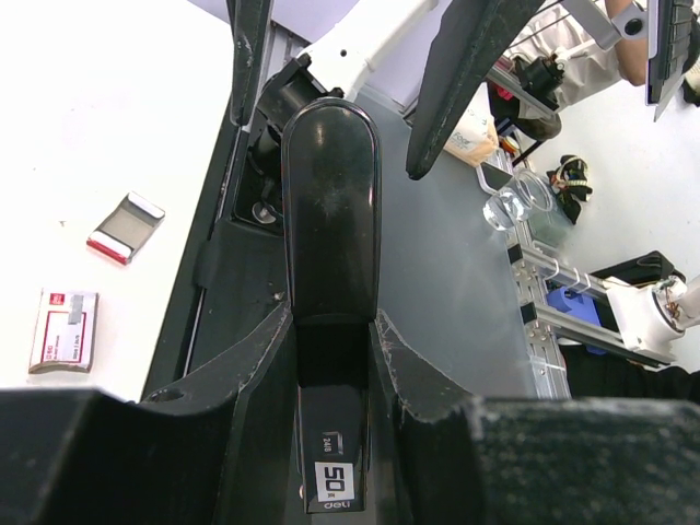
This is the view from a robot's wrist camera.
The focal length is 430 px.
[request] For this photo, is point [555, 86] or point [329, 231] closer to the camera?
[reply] That's point [329, 231].
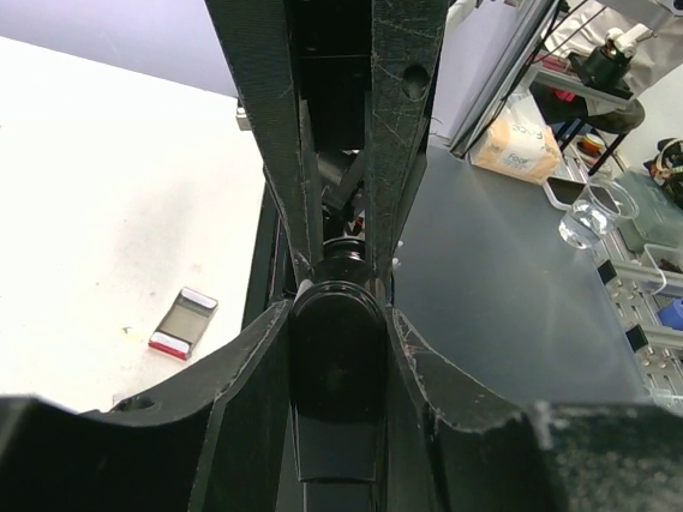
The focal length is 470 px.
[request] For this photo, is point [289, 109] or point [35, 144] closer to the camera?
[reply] That's point [289, 109].
